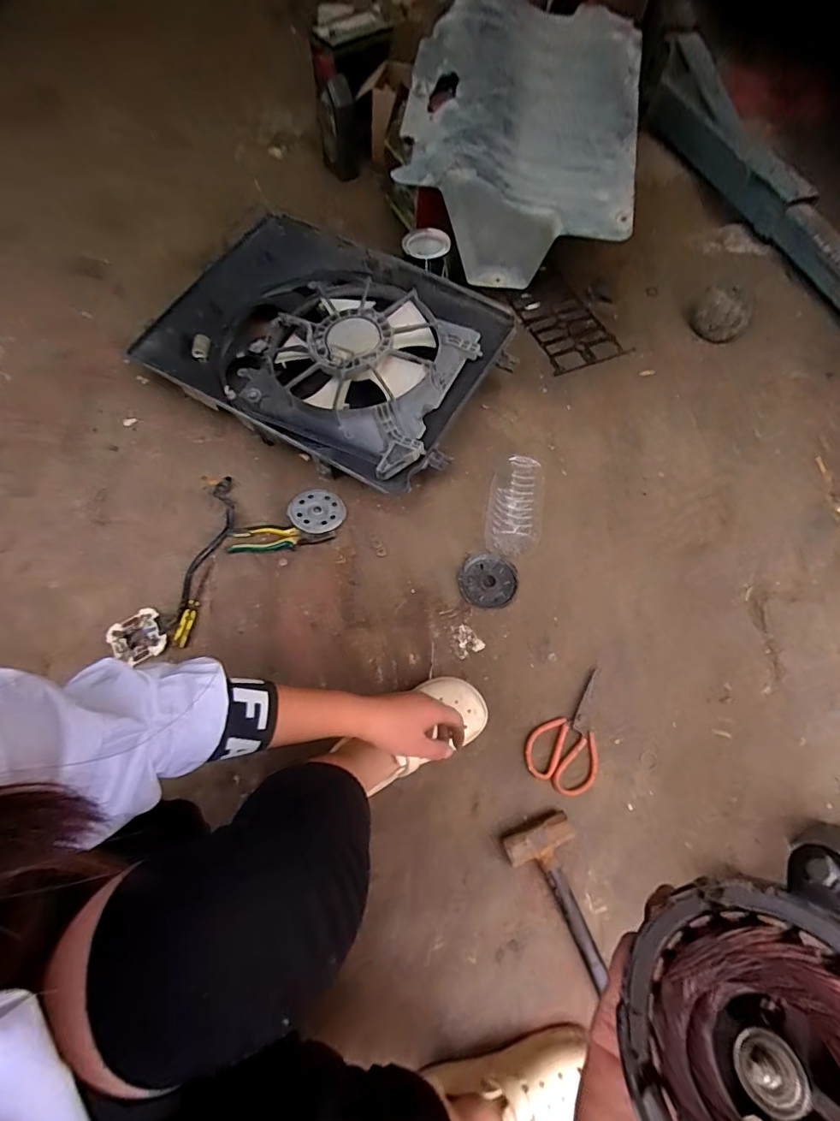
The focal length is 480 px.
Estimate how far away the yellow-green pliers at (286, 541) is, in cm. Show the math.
Opposite edges: (228, 536), (335, 536)
Actual size across the view: about 20.2 cm
Apparent size = 335 - 228 = 107 px
Distance = focal length * actual size / apparent size = 480 * 20.2 / 107 = 90.6 cm
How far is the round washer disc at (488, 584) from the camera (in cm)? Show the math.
Opposite edges: (457, 581), (518, 581)
Actual size across the view: about 11.2 cm
Apparent size = 518 - 457 = 61 px
Distance = focal length * actual size / apparent size = 480 * 11.2 / 61 = 88.1 cm
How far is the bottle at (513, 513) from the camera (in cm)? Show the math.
Opposite edges: (521, 455), (507, 558)
Actual size across the view: about 19.3 cm
Apparent size = sqrt((521 - 507)^2 + (558 - 455)^2) = 104 px
Distance = focal length * actual size / apparent size = 480 * 19.3 / 104 = 89.1 cm
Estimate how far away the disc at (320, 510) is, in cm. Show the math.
Opposite edges: (286, 513), (346, 513)
Actual size across the view: about 11.7 cm
Apparent size = 346 - 286 = 60 px
Distance = focal length * actual size / apparent size = 480 * 11.7 / 60 = 93.6 cm
